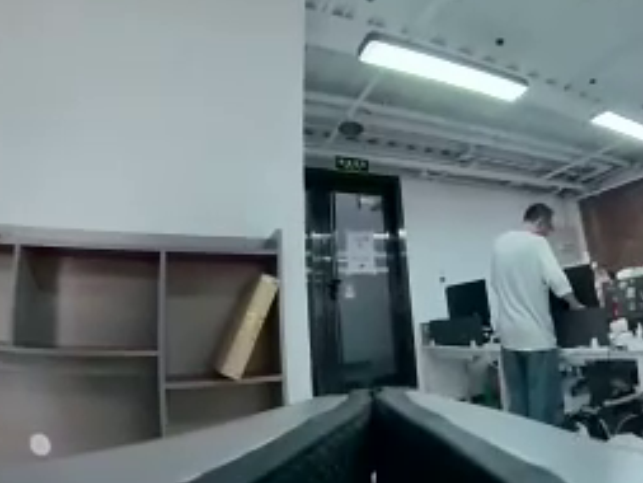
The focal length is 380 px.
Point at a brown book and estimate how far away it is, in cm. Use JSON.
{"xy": [252, 311], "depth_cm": 75.8}
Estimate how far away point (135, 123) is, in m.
0.904
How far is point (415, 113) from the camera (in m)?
3.172
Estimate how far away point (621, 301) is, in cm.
217.2
